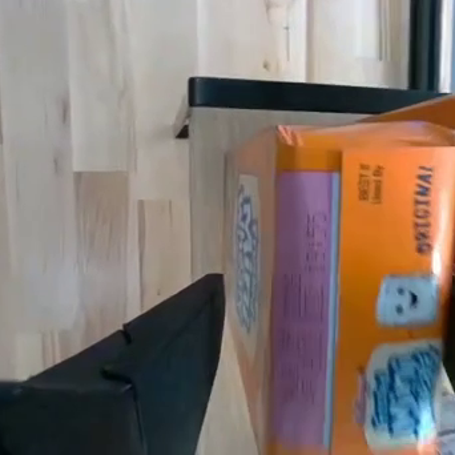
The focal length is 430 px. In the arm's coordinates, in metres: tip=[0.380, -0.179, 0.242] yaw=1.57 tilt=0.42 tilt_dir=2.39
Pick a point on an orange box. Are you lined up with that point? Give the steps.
Orange box: pixel (342, 190)
Going straight down, the gripper lands at: (332, 289)
Error right in the image: about -0.008 m, after correcting for the viewing angle (in raw pixels, the point is right of the landing spot)
Error up in the image: about 0.025 m
Image right, in the arm's axes = (cos(yaw), sin(yaw)) = (cos(1.57), sin(1.57)) = (0.001, 1.000)
Image up, in the arm's axes = (-sin(yaw), cos(yaw)) = (-1.000, 0.001)
Move = error right * image right + error up * image up = -0.008 * (0.001, 1.000) + 0.025 * (-1.000, 0.001) = (-0.025, -0.008) m
New position = tip + move = (0.380, -0.179) + (-0.025, -0.008) = (0.355, -0.187) m
Length of the move = sqrt((-0.025)^2 + (-0.008)^2) = 0.026 m
Lined up (within 0.02 m)? 0.026 >= 0.02, so no
